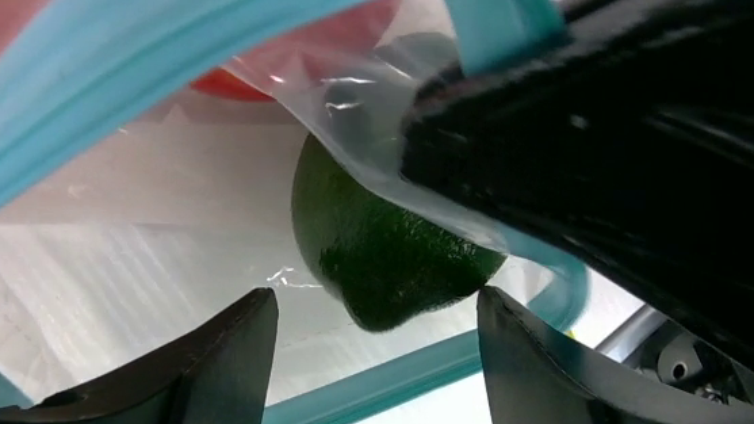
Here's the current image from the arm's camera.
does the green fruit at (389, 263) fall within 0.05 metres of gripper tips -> Yep.
